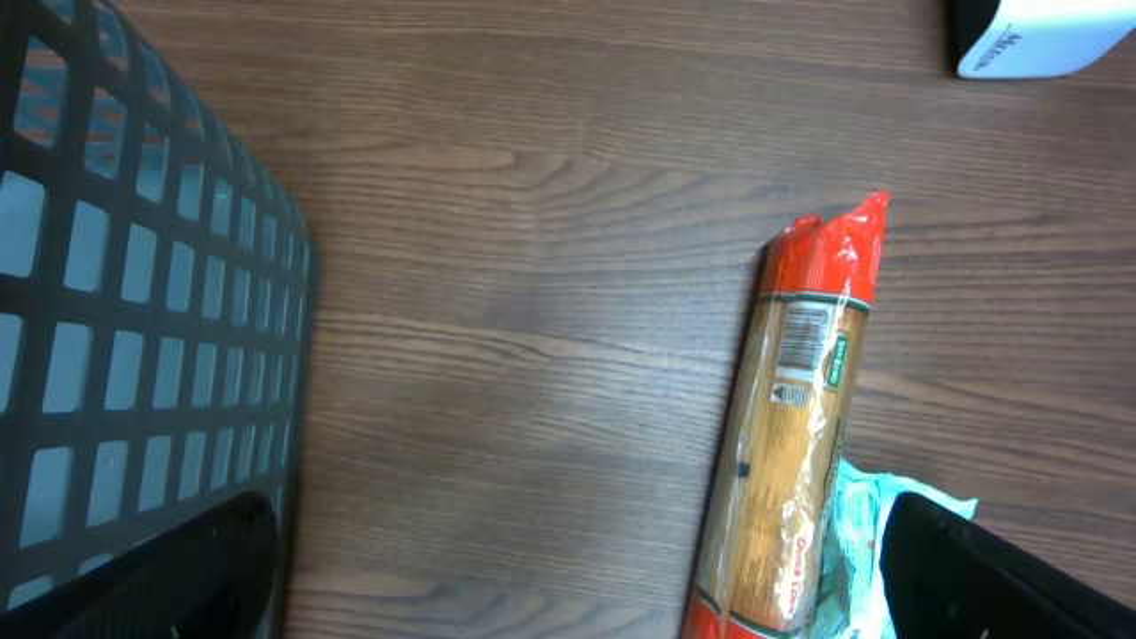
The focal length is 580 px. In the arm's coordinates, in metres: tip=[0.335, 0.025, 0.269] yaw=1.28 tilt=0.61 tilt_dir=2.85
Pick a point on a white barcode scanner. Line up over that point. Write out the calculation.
White barcode scanner: pixel (1023, 38)
Spot straight below the gripper: (568, 440)
Offset right in the image ≈ 0.281 m
Offset up in the image ≈ 0.248 m
Image right, in the arm's axes = (cos(yaw), sin(yaw)) = (cos(1.28), sin(1.28)) = (0.287, 0.958)
Image up, in the arm's axes = (-sin(yaw), cos(yaw)) = (-0.958, 0.287)
Move = offset right · image right + offset up · image up = 0.281 · (0.287, 0.958) + 0.248 · (-0.958, 0.287) = (-0.157, 0.340) m
New position = tip + move = (0.335, 0.025) + (-0.157, 0.340) = (0.178, 0.365) m
Distance to move = √((-0.157)² + 0.340²) = 0.374 m
Already lined up (within 0.02 m)? 0.374 ≥ 0.02, so no
